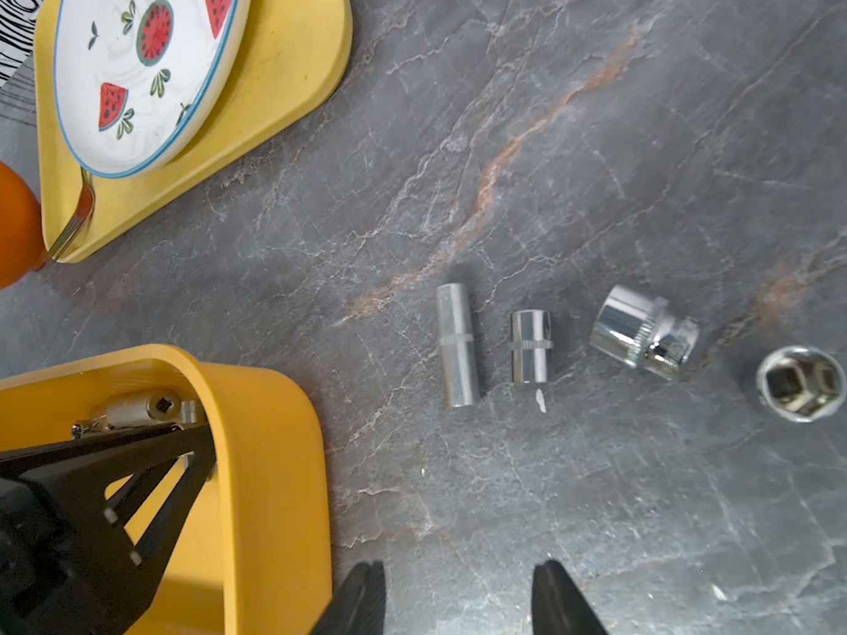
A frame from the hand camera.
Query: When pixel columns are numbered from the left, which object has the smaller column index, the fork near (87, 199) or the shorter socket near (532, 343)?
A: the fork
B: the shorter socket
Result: A: the fork
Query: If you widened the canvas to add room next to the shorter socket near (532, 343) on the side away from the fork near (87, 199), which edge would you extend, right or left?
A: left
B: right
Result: B: right
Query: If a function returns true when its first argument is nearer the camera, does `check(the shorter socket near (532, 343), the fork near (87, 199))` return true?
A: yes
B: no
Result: A: yes
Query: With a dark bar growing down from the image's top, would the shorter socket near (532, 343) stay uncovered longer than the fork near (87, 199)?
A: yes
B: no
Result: A: yes
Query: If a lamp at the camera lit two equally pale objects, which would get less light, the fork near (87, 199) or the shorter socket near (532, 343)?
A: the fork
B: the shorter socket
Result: A: the fork
